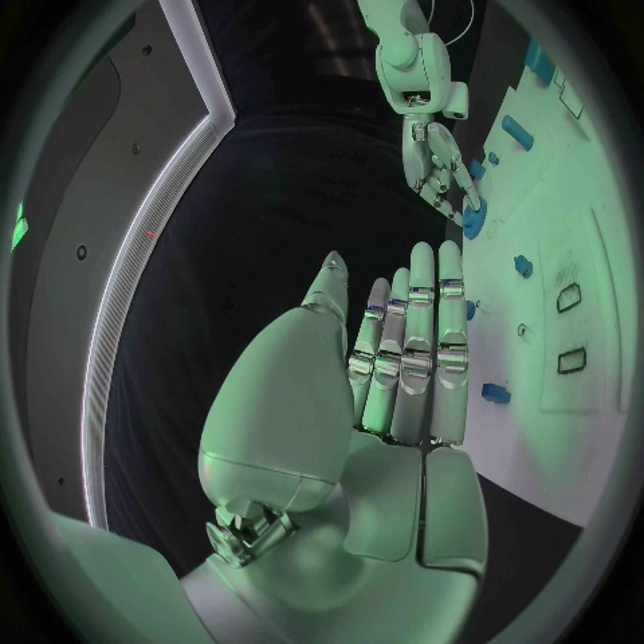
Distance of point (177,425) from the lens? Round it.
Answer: 55 cm.
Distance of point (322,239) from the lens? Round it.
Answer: 69 cm.
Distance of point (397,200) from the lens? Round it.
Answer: 70 cm.
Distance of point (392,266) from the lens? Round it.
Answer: 63 cm.
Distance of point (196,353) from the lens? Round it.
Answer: 63 cm.
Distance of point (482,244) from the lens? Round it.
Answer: 20 cm.
